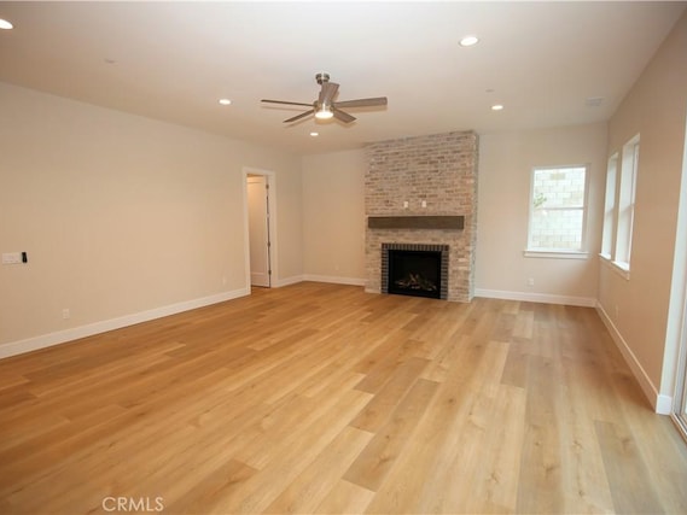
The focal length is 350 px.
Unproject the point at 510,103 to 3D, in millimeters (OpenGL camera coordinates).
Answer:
(2050, 1903, -4359)

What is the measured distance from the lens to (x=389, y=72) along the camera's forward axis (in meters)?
3.41

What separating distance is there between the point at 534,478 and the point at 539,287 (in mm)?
4636

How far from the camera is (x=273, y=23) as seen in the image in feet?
8.32

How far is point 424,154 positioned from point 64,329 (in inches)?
228

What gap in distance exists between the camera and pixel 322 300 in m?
6.20

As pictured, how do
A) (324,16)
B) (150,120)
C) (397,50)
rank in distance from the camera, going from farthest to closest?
(150,120), (397,50), (324,16)

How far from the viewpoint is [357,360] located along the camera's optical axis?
364cm

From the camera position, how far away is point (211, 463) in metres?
2.11

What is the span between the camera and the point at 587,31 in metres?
2.68

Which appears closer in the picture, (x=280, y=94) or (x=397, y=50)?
(x=397, y=50)

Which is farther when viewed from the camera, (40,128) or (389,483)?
(40,128)

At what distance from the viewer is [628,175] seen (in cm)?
430

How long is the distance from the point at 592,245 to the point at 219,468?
6.00 m

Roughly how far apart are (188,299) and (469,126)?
519cm

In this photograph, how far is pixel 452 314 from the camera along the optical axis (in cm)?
529

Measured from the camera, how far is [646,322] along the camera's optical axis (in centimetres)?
302

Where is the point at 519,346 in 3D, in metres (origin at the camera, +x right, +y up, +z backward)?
(1.98, -1.00, -3.98)

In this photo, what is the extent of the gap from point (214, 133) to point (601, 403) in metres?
6.02

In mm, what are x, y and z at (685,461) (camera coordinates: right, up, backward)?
(2044, -1221, -2128)

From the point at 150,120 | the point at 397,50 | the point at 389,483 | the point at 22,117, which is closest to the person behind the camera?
the point at 389,483

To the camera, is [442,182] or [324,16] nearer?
[324,16]

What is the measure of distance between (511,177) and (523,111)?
59.1 inches
